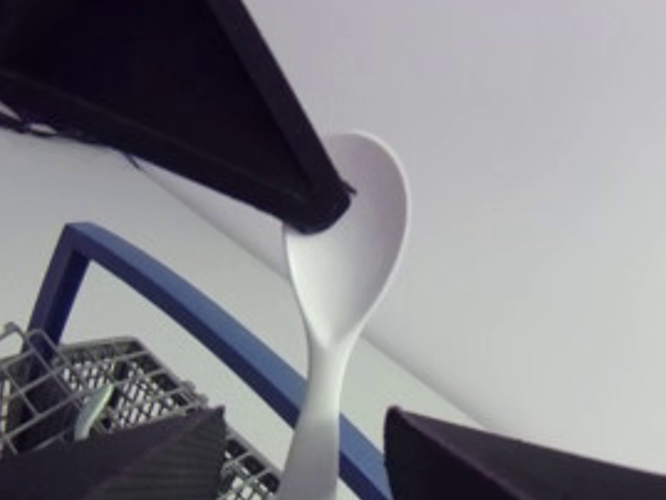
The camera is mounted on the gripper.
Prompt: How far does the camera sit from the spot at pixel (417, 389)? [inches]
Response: It's about 28 in away.

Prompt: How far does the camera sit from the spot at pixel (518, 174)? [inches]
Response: It's about 27 in away.

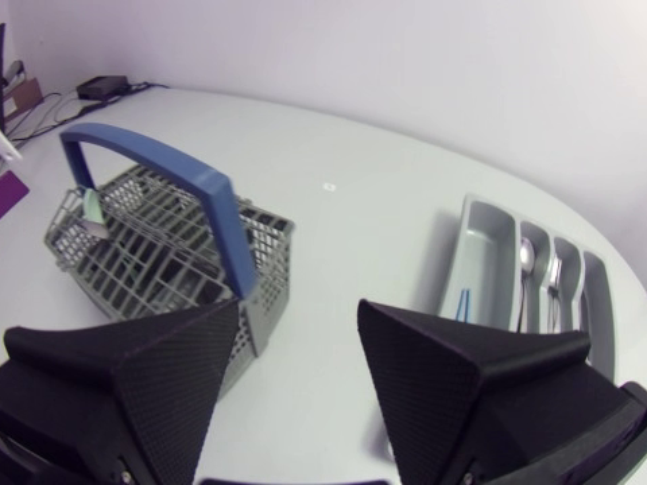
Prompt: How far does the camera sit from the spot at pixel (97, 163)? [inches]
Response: It's about 20 in away.

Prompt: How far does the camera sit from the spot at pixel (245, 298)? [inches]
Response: It's about 8 in away.

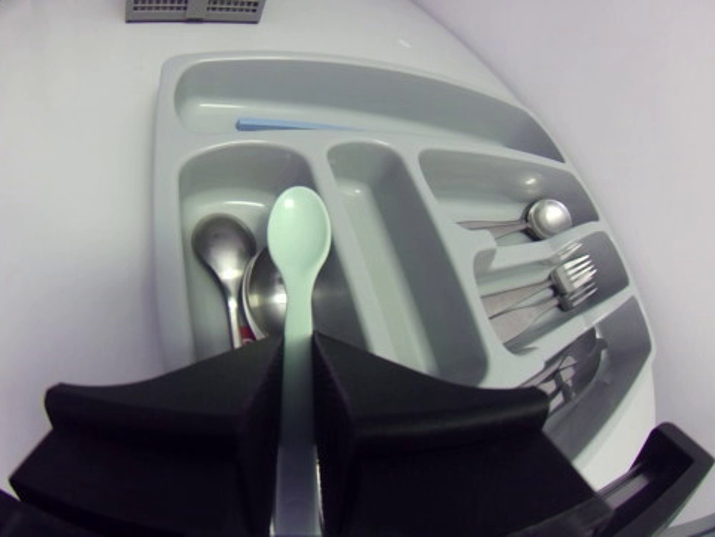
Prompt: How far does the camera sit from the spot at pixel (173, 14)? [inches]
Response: It's about 9 in away.

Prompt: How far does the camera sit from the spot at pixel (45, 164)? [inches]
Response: It's about 5 in away.

